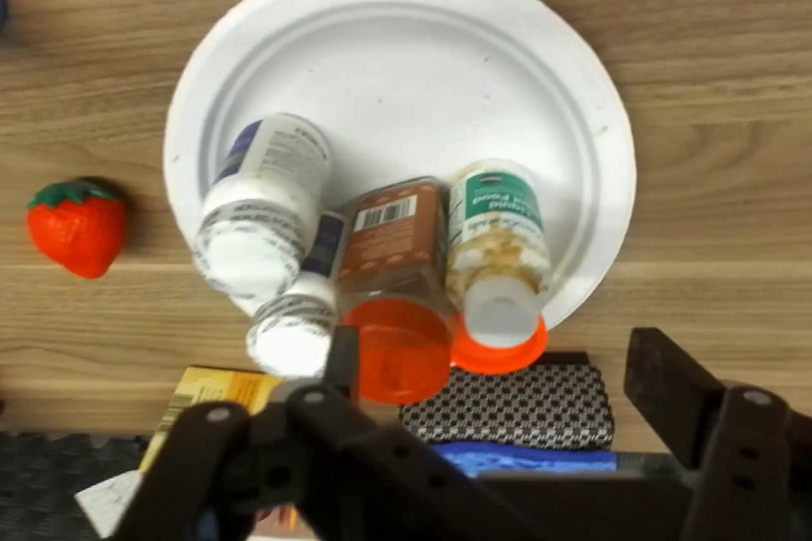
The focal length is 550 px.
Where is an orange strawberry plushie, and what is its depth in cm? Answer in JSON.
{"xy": [77, 228], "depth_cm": 26.7}
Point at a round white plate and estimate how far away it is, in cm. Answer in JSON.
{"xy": [398, 76], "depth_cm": 24.1}
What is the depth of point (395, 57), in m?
0.236
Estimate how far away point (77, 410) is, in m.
0.426
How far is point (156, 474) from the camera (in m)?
0.093
